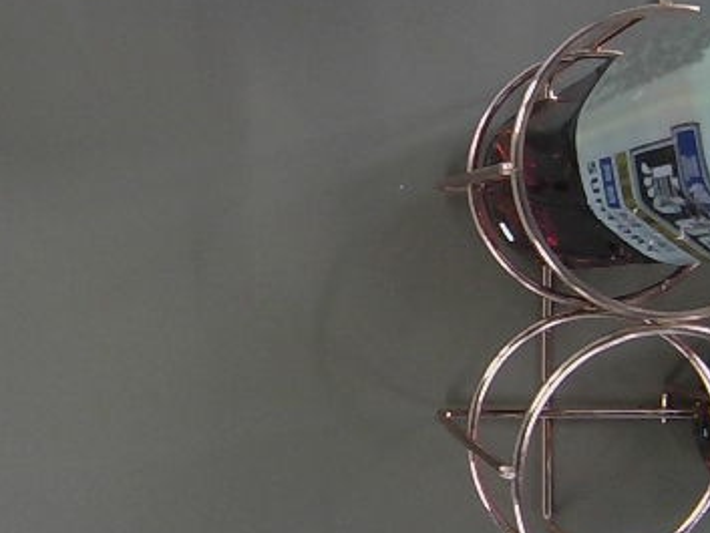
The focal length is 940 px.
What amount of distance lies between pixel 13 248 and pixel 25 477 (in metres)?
0.09

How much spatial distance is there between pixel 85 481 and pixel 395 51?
8.26 inches

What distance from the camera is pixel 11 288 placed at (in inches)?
14.19

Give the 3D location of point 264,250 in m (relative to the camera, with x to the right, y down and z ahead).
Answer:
(-0.036, -0.006, 0.369)

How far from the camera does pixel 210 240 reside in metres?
0.37

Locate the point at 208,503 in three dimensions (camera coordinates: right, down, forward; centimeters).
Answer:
(-5.8, 9.4, 36.9)

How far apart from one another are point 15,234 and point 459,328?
0.18 metres

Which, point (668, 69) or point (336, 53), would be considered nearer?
point (668, 69)

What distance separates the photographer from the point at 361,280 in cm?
37.3

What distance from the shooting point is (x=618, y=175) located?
24.7cm

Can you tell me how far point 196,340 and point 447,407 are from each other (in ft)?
0.34

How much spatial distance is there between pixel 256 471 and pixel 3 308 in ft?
0.39

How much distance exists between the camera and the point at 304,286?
1.216 feet

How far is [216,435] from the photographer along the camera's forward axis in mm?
369

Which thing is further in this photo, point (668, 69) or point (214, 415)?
point (214, 415)

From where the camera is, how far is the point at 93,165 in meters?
0.36

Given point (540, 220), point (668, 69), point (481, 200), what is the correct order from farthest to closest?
1. point (481, 200)
2. point (540, 220)
3. point (668, 69)

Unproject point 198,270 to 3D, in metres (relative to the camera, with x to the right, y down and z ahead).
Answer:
(-0.062, 0.002, 0.367)

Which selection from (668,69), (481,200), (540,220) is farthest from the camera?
(481,200)

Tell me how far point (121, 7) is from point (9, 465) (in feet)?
0.61

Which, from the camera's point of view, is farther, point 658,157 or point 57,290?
point 57,290

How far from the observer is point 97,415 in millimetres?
365

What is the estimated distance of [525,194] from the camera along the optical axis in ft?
0.95
